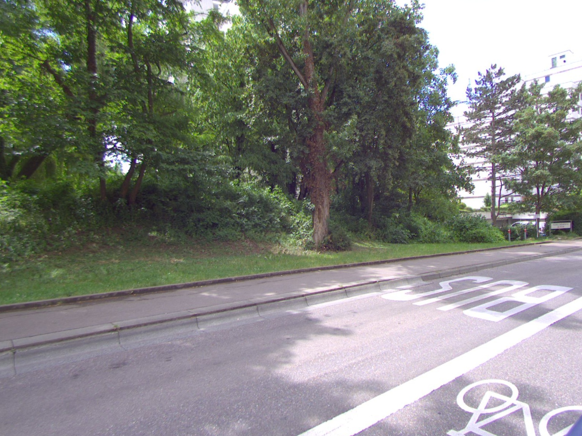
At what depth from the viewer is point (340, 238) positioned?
13459mm

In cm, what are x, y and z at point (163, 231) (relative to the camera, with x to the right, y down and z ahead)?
(-425, 44, 1277)

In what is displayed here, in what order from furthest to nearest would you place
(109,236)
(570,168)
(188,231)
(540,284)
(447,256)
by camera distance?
1. (570,168)
2. (188,231)
3. (447,256)
4. (109,236)
5. (540,284)

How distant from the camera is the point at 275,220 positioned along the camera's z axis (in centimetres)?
1472

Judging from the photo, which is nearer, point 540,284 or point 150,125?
point 540,284

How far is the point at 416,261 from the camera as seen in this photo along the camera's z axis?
1092 centimetres

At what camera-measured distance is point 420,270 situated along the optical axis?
30.5 ft

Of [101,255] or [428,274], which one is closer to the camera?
[428,274]

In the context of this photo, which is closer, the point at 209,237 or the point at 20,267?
the point at 20,267

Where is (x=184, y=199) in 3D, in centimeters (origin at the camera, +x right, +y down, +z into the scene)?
(-389, -65, 1404)

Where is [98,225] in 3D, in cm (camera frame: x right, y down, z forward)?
(-602, 22, 1207)

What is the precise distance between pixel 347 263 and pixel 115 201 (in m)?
8.29

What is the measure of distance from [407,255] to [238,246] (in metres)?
5.51

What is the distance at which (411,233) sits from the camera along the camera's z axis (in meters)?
19.8

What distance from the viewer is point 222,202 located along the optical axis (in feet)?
49.3

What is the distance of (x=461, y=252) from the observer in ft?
45.0

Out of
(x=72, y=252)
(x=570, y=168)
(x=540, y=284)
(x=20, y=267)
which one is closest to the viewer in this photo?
(x=540, y=284)

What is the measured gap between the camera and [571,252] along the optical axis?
14.8m

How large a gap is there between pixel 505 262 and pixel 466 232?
1005 cm

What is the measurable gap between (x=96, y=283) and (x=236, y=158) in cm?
1401

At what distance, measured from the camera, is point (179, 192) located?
1574cm

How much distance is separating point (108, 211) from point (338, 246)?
793 cm

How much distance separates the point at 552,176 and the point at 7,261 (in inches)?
1004
